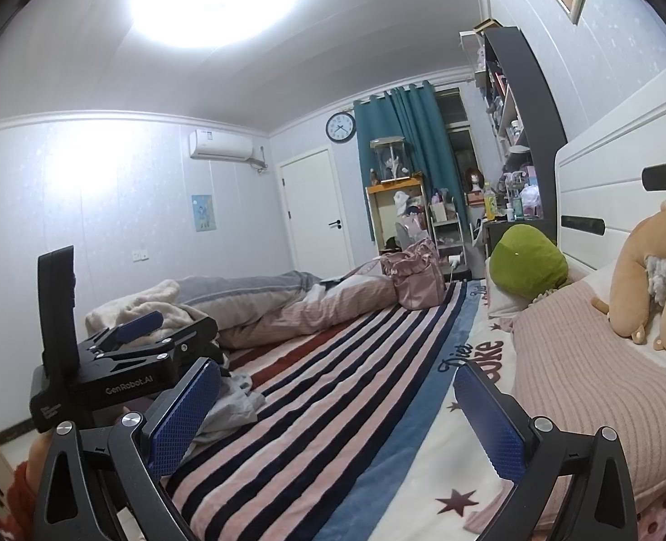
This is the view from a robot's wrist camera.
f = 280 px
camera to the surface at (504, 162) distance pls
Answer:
223 centimeters.
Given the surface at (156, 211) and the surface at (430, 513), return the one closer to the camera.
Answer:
The surface at (430, 513).
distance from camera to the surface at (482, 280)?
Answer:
131 centimeters.
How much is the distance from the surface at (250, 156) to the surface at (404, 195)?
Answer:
214 centimeters.
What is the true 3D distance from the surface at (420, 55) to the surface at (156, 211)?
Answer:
325 centimeters.
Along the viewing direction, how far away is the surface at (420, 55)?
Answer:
226 centimeters.
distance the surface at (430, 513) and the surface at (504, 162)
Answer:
290 centimeters.
